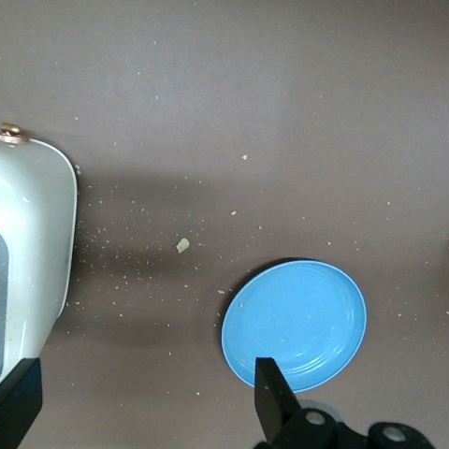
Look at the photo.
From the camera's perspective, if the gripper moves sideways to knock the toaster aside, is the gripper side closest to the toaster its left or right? Left
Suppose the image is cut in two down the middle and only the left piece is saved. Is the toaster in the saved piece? Yes
